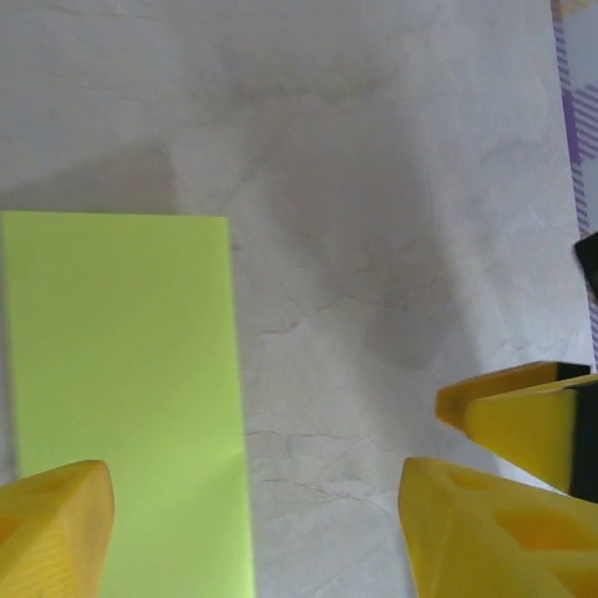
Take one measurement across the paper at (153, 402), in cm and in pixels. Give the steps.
Actual span: about 10.1 cm
Edge pixels: (14, 413), (239, 396)
Span in pixels = sqrt((239 - 14)^2 + (413 - 396)^2) = 226 px
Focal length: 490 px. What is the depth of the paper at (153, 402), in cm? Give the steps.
Distance = focal length * actual span / span in pixels = 490 * 10.1 / 226 = 21.9 cm
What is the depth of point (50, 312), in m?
0.186
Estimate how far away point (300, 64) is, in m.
0.281
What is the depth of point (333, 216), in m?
0.289
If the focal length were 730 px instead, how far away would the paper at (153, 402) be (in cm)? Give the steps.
Distance = focal length * actual span / span in pixels = 730 * 10.1 / 226 = 32.6 cm
